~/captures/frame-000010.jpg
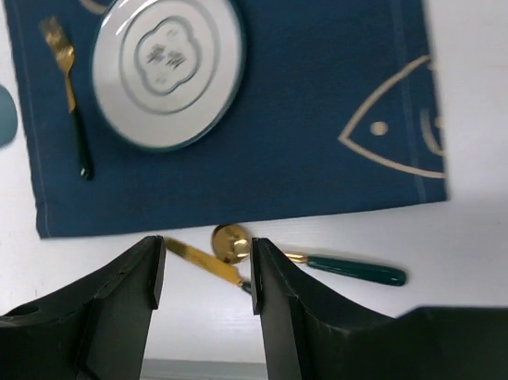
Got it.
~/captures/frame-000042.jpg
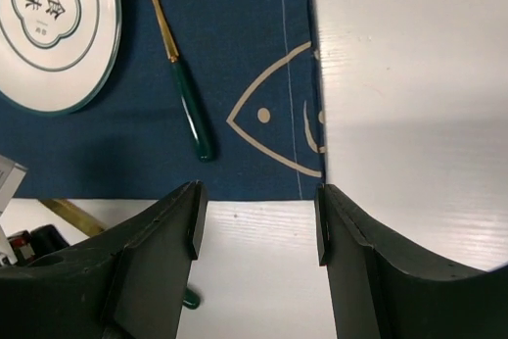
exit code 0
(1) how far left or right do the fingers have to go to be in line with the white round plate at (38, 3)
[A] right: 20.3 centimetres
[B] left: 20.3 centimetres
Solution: B
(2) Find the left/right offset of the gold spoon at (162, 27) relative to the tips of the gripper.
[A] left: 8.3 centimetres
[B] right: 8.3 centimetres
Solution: A
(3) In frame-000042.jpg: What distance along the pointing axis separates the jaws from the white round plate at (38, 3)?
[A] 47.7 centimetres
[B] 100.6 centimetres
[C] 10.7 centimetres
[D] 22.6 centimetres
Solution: D
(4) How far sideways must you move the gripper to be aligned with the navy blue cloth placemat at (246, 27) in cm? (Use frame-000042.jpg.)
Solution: left: 1.6 centimetres
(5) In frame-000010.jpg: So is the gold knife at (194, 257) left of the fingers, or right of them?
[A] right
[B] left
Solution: B
